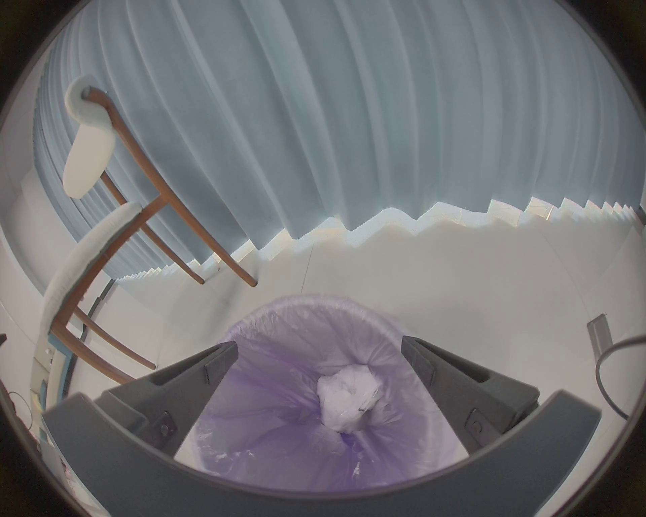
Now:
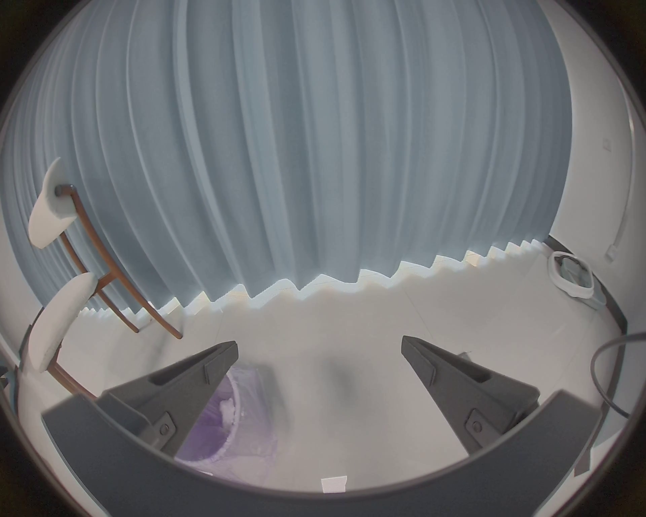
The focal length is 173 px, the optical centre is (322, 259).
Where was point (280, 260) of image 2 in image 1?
[389, 180]
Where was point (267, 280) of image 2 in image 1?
[369, 208]
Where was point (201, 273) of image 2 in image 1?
[283, 199]
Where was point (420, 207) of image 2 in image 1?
[552, 125]
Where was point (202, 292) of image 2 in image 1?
[282, 229]
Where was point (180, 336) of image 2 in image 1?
[254, 283]
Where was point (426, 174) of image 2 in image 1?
out of view
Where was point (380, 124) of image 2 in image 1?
out of view
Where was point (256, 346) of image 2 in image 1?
[364, 292]
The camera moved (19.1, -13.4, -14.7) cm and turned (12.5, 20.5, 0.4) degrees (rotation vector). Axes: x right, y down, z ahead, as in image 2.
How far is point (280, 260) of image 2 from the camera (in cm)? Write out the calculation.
Same point in image 1: (389, 180)
Lens distortion: too large to triangulate
Depth ≈ 71.5 cm
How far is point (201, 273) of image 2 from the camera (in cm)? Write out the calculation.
Same point in image 1: (283, 199)
Lens distortion: too large to triangulate
Depth ≈ 61.9 cm
